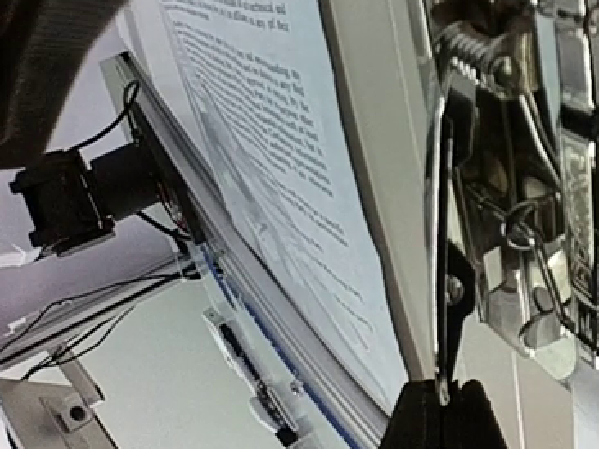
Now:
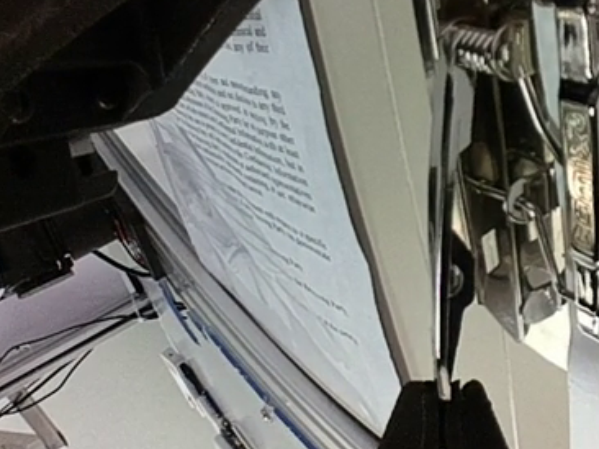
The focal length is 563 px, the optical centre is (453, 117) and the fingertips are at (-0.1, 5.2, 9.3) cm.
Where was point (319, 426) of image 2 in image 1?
[340, 403]
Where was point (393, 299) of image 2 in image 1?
[404, 291]
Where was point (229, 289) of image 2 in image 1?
[262, 258]
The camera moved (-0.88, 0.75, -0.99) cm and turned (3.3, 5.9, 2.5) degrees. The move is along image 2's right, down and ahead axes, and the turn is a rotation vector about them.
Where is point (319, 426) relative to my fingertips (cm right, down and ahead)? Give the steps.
Same point in image 1: (340, 403)
Lens distortion: too large to triangulate
Estimated depth ≈ 24.5 cm
Right of the camera ≈ -6.6 cm
Down from the camera ≈ 15.3 cm
From the fingertips = (right, down, depth) − fingertips = (-6.6, 15.3, 24.5) − (-0.1, 5.2, 9.3) = (-6.5, 10.1, 15.2) cm
Would the fingertips close on that exact spot? no
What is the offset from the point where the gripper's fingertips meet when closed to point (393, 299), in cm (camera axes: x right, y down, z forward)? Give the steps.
Same point in image 1: (404, 291)
Lens distortion: small
With the camera's turn undone = (404, 291) rotated by (-3.3, -5.9, -2.5) degrees = (352, 333)
Parallax in x = 352 − 393 = -41 px
Pixels from centre = 352 − 453 = -101 px
Depth = (focal length × move right − pixels from centre × move ahead) ÷ parallax = (563 × (-0.88) − (-101) × (-0.99)) ÷ (-41) = (-495.44 − 99.99) ÷ (-41) = -595.43 ÷ (-41) = 14.5 cm
Right of the camera ≈ -1.6 cm
Down from the camera ≈ 4.9 cm
From the fingertips = (right, down, depth) − fingertips = (-1.6, 4.9, 14.5) − (-0.1, 5.2, 9.3) = (-1.5, -0.3, 5.2) cm
Would the fingertips close on that exact spot? no
